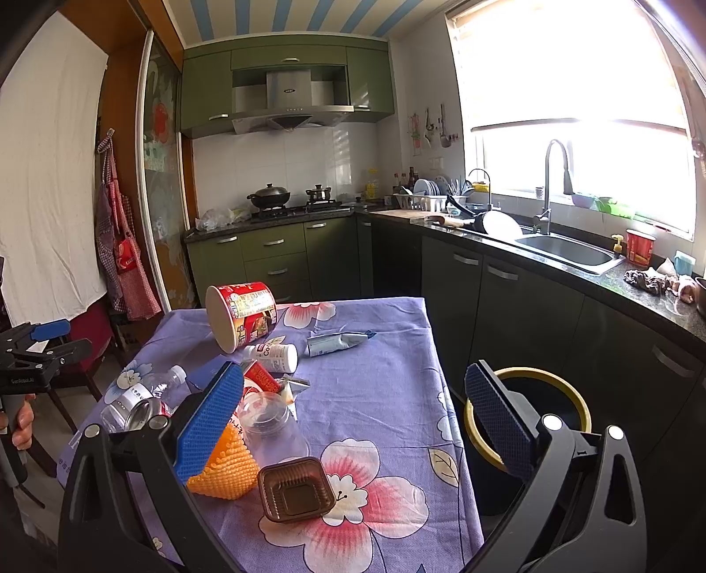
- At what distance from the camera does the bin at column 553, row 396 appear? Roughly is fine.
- 37 centimetres
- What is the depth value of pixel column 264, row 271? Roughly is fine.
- 191 centimetres
